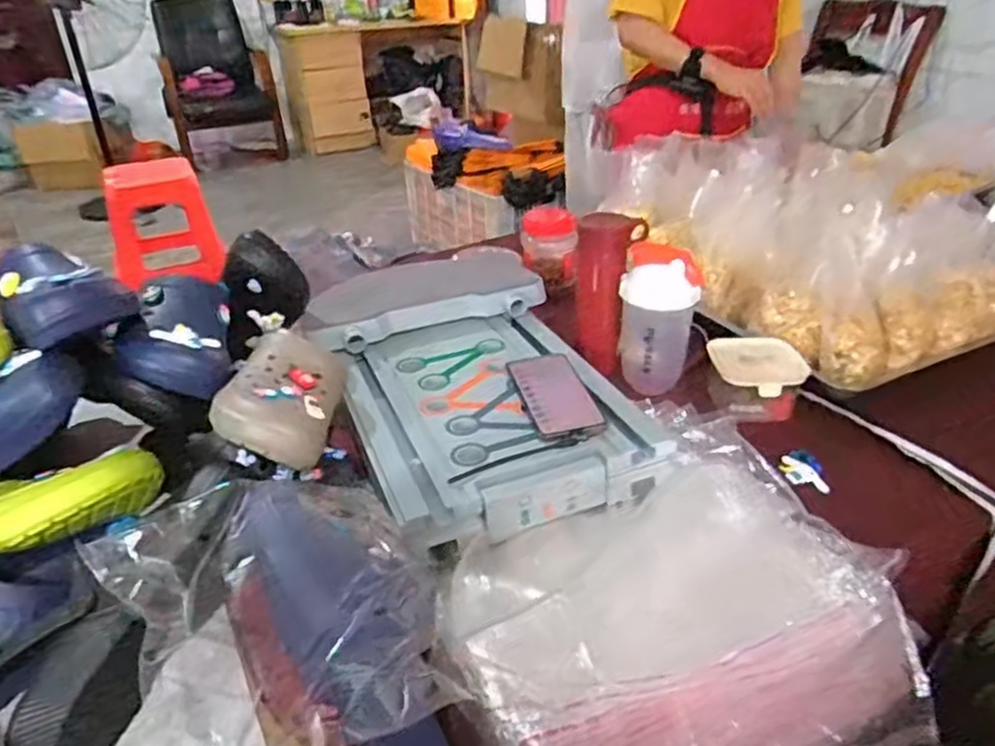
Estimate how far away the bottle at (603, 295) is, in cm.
94.1
